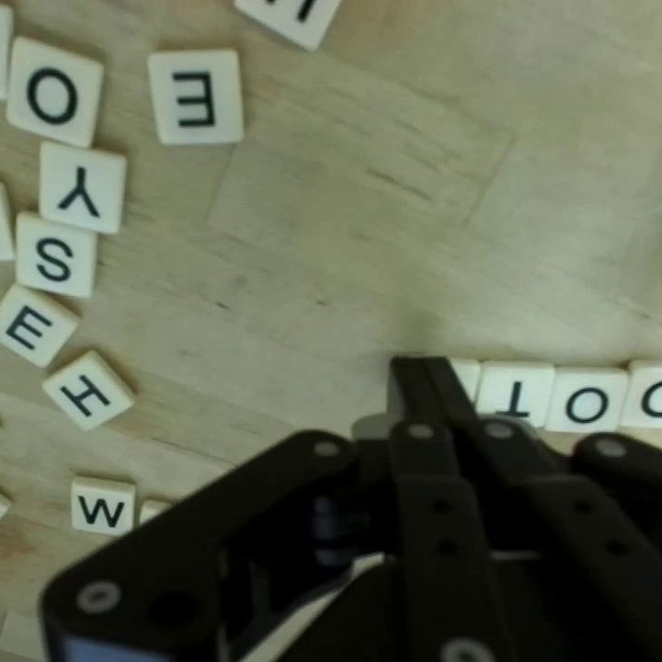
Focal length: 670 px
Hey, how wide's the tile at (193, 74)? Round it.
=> ~2 cm
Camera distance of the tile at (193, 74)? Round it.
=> ~14 cm
